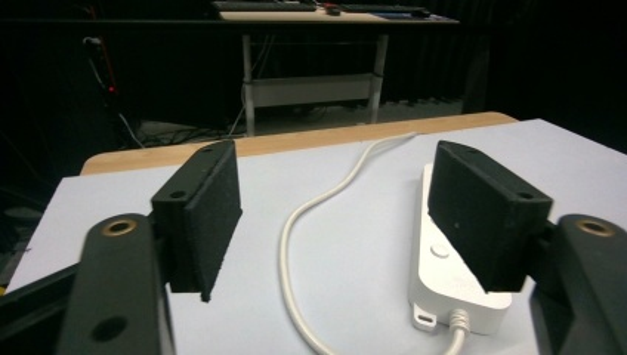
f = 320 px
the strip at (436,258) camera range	0.264 meters
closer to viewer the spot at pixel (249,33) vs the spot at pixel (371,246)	The spot at pixel (371,246)
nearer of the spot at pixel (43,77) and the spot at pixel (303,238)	The spot at pixel (303,238)
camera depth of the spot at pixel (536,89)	1.192 meters
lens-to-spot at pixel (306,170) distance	0.433 meters
